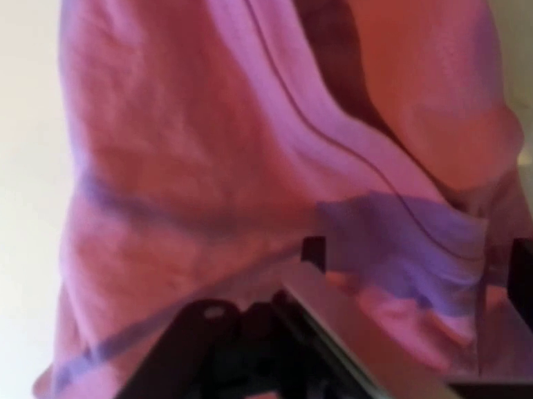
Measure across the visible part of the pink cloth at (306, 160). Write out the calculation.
Actual size ≈ 14.7 cm
Edges: (77, 185), (522, 138)
Size in pixels = √((522 - 77)² + (185 - 138)²) = 447 px
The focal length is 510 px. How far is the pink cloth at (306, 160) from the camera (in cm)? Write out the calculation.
Distance = focal length · actual size / size in pixels = 510 · 14.7 / 447 = 16.8 cm
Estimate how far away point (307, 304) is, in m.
0.114
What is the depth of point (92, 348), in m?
0.174
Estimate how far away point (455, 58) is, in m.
0.156
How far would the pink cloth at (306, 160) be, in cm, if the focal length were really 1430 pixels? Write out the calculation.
Distance = focal length · actual size / size in pixels = 1430 · 14.7 / 447 = 47.0 cm
